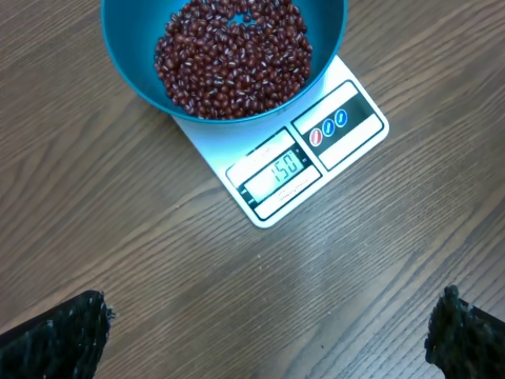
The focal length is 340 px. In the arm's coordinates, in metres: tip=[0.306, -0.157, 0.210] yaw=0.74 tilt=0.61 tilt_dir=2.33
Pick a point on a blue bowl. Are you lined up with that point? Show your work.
Blue bowl: pixel (134, 19)
Spot straight below the gripper: (274, 264)
Gap right in the image: about -0.109 m
Gap up in the image: about 0.185 m
Image right, in the arm's axes = (cos(yaw), sin(yaw)) = (cos(0.74), sin(0.74)) = (0.738, 0.674)
Image up, in the arm's axes = (-sin(yaw), cos(yaw)) = (-0.674, 0.738)
Move = gap right * image right + gap up * image up = -0.109 * (0.738, 0.674) + 0.185 * (-0.674, 0.738) = (-0.205, 0.063) m
Goal = tip + move = (0.306, -0.157) + (-0.205, 0.063) = (0.101, -0.094) m
Length of the move = sqrt((-0.205)^2 + 0.063^2) = 0.214 m
Lined up (within 0.02 m)? 0.214 >= 0.02, so no
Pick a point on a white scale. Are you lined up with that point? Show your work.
White scale: pixel (277, 156)
Spot straight below the gripper: (274, 264)
Gap right in the image: about 0.001 m
Gap up in the image: about 0.094 m
Image right, in the arm's axes = (cos(yaw), sin(yaw)) = (cos(0.74), sin(0.74)) = (0.738, 0.674)
Image up, in the arm's axes = (-sin(yaw), cos(yaw)) = (-0.674, 0.738)
Move = gap right * image right + gap up * image up = 0.001 * (0.738, 0.674) + 0.094 * (-0.674, 0.738) = (-0.063, 0.070) m
Goal = tip + move = (0.306, -0.157) + (-0.063, 0.070) = (0.243, -0.087) m
Length of the move = sqrt((-0.063)^2 + 0.070^2) = 0.094 m
Lined up (within 0.02 m)? 0.094 >= 0.02, so no
